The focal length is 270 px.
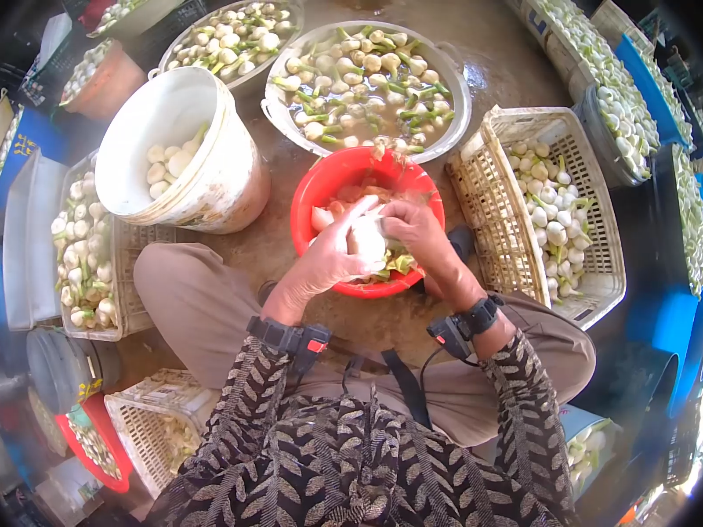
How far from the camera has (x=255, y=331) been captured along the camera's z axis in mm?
315

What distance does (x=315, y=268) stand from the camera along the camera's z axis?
311mm

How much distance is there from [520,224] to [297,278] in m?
0.453

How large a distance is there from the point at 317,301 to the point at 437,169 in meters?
0.519

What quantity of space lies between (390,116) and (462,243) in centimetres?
38.3

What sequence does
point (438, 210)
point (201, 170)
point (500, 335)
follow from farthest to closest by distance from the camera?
1. point (438, 210)
2. point (201, 170)
3. point (500, 335)

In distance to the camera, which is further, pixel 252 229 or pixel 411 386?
pixel 252 229

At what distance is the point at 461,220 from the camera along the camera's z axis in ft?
2.441

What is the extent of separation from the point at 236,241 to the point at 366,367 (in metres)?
0.528

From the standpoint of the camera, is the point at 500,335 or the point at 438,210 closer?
the point at 500,335

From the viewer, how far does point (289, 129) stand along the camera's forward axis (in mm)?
555

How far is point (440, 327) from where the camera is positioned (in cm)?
32.6

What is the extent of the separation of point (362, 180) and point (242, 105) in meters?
0.485

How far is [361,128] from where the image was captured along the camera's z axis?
613mm

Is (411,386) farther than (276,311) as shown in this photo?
Yes

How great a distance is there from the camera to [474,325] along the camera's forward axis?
1.032ft

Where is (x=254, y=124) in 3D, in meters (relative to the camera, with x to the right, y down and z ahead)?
(-0.301, -0.444, 0.732)

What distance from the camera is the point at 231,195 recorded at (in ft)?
1.666

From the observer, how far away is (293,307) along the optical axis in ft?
1.074

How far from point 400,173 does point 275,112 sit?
340 millimetres

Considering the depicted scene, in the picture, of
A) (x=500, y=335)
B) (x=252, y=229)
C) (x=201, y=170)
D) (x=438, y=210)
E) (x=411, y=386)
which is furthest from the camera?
(x=252, y=229)

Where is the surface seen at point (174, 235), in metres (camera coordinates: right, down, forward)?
(-0.546, -0.091, 0.702)

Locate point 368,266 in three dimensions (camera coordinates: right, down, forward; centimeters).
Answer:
(2.0, 0.3, 31.6)
